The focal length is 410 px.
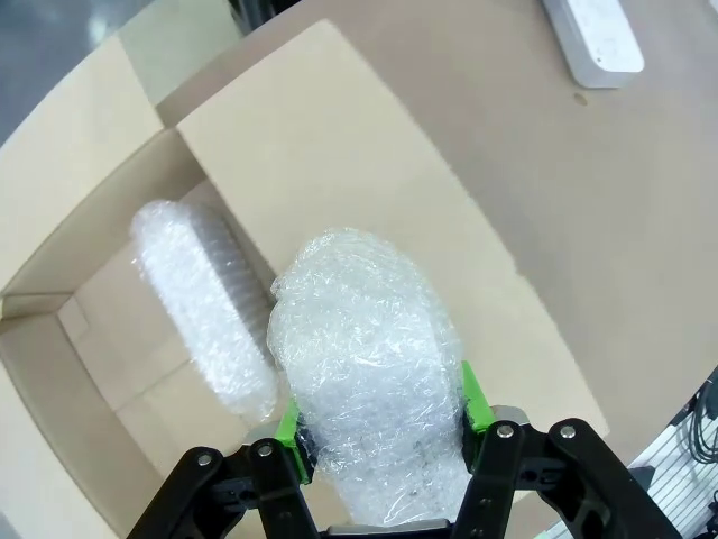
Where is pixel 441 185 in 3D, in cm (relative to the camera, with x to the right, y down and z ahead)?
(4.8, -5.1, 22.9)

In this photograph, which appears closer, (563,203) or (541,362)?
(541,362)

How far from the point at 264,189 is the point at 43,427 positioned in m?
0.28

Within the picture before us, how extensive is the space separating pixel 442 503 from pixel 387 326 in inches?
2.80

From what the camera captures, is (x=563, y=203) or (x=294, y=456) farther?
(x=563, y=203)

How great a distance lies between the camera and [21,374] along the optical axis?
0.26 m

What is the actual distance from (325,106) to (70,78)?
0.22 meters

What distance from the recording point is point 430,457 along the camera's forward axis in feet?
0.40

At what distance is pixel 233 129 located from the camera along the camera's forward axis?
23.2 cm

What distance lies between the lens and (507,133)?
33.8 cm

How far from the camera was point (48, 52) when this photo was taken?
1.03 m

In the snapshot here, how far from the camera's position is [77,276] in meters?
0.32

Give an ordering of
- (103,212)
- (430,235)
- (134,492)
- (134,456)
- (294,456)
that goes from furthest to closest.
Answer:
(134,456), (134,492), (103,212), (430,235), (294,456)

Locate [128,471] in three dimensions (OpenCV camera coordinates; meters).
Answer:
(-0.219, 0.187, 0.312)

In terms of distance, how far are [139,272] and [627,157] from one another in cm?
49.0

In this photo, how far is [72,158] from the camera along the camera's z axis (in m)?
0.24

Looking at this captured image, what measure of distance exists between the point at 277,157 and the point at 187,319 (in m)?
0.13

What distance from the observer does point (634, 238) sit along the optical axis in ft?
1.11

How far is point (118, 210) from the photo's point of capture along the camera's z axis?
281 mm

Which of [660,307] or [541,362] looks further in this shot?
[660,307]

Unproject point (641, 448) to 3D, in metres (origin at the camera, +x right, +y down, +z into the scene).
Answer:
(0.317, 0.195, 0.347)

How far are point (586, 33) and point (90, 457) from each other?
59.4cm

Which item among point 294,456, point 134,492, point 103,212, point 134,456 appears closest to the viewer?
point 294,456
